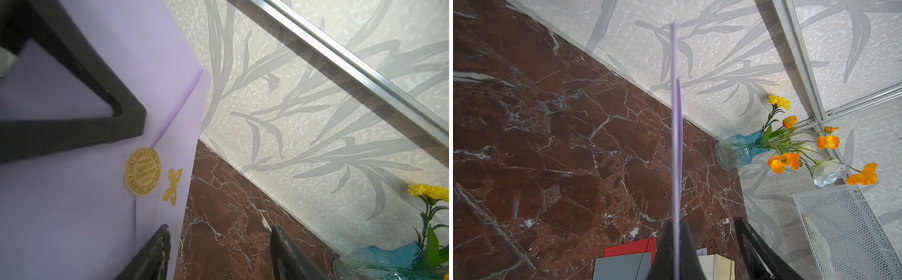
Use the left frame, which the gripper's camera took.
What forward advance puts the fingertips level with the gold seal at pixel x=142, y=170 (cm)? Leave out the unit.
1.0
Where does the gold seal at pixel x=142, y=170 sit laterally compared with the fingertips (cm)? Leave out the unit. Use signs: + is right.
-4.4
